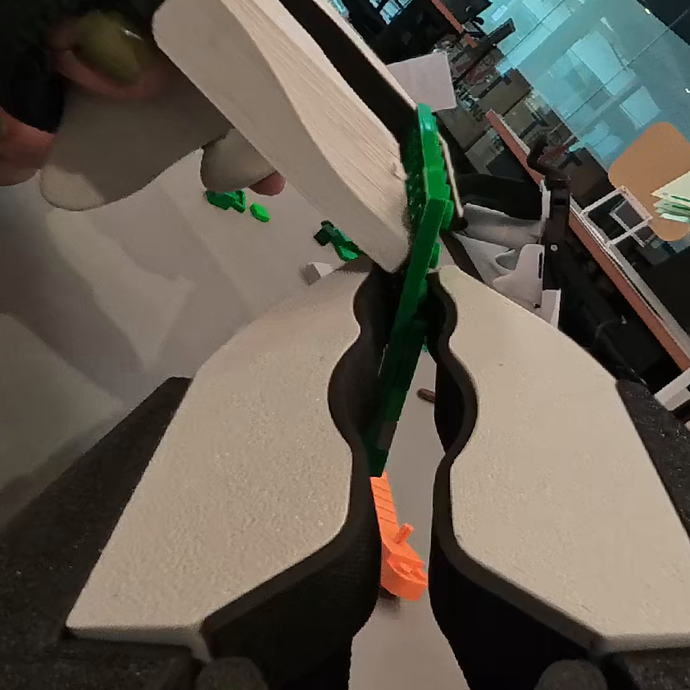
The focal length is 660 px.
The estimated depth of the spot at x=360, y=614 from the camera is 3.1 in.
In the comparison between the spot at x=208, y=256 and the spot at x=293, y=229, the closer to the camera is the spot at x=208, y=256.
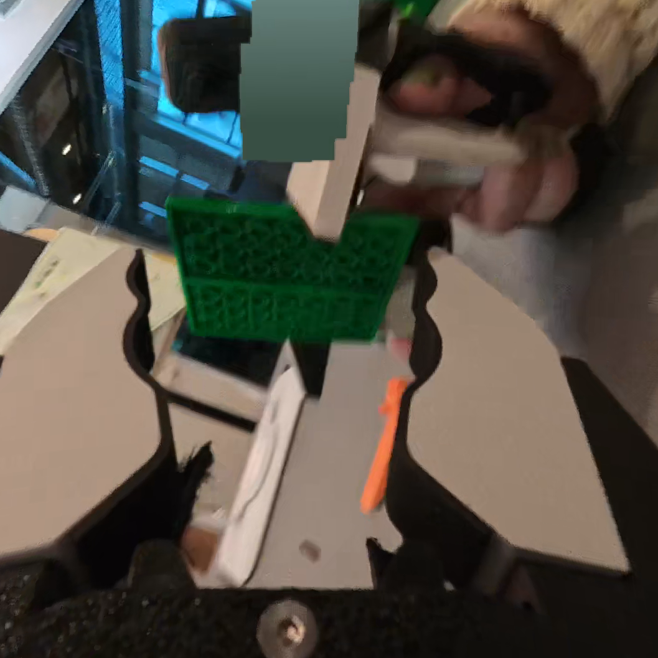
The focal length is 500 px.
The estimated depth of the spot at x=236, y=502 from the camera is 23.4 in.
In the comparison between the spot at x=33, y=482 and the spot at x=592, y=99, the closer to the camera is the spot at x=33, y=482.
